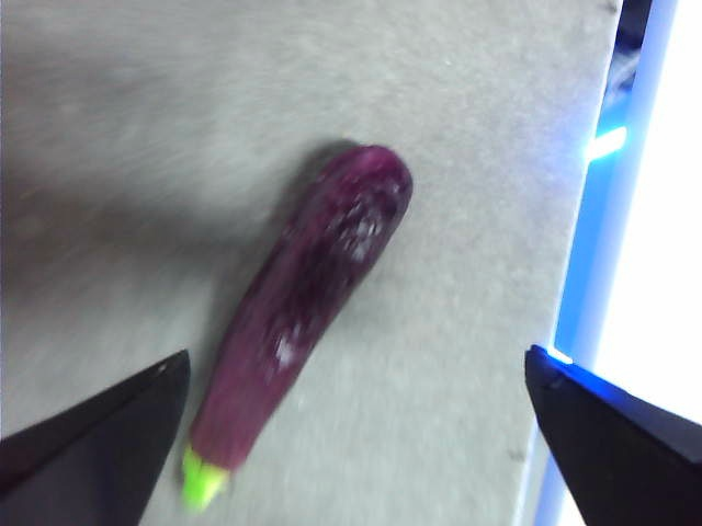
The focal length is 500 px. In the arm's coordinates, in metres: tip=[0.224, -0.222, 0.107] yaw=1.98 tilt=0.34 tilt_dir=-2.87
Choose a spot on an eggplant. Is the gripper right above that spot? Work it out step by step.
Eggplant: pixel (335, 236)
Going straight down, the gripper lands at: (349, 317)
Error right in the picture ≈ -0.006 m
Error up in the picture ≈ 0.036 m
Picture right, in the arm's axes = (cos(yaw), sin(yaw)) = (cos(1.98), sin(1.98)) = (-0.398, 0.917)
Picture up, in the arm's axes = (-sin(yaw), cos(yaw)) = (-0.917, -0.398)
Move = error right × picture right + error up × picture up = -0.006 × (-0.398, 0.917) + 0.036 × (-0.917, -0.398) = (-0.031, -0.020) m
New position = tip + move = (0.224, -0.222) + (-0.031, -0.020) = (0.193, -0.242) m
Distance to move = √((-0.031)² + (-0.020)²) = 0.037 m
Lined up (within 0.02 m)? 0.037 ≥ 0.02, so no
